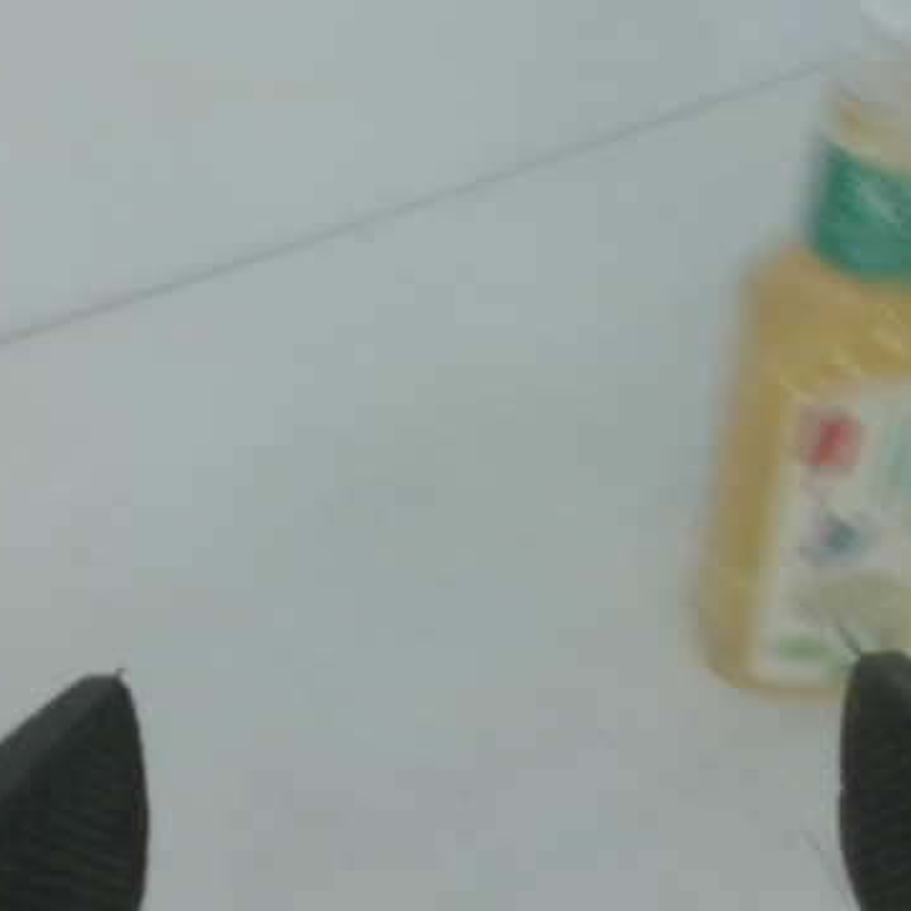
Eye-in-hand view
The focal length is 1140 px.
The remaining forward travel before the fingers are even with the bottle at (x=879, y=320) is 13.8 centimetres.
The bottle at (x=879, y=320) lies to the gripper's right.
